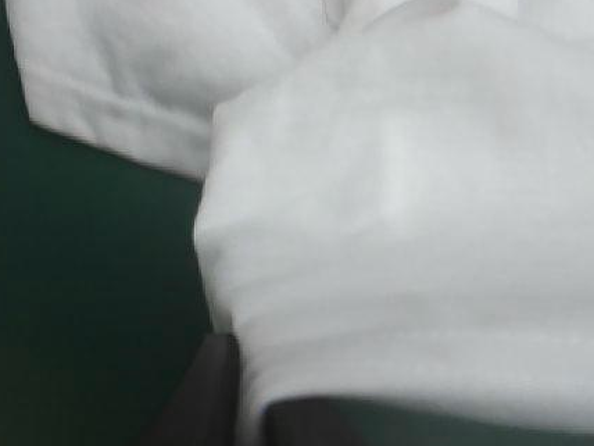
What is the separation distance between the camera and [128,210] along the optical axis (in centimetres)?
21.8

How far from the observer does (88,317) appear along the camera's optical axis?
215mm

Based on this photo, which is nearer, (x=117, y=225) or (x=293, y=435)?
(x=293, y=435)

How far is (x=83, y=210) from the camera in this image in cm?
21.8

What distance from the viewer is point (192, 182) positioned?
218mm

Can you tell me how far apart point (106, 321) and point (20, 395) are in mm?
35

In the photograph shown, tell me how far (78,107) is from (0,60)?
0.035 m

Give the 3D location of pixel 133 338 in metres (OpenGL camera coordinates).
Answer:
(-0.051, -0.036, -0.214)

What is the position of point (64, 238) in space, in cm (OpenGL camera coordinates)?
(-7.5, -0.5, -21.7)

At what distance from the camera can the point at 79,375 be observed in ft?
0.699

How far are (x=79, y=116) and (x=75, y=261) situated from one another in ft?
0.153

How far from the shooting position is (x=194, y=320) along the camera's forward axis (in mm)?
215

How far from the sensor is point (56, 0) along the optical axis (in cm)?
21.1

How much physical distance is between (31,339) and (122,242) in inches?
1.64

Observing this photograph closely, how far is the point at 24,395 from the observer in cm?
21.2

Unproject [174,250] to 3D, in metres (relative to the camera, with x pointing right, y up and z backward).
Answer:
(-0.039, -0.009, -0.217)

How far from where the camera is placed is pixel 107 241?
8.54 inches

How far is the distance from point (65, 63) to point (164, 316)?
0.086 meters

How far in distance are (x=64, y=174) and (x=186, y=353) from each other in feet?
0.230
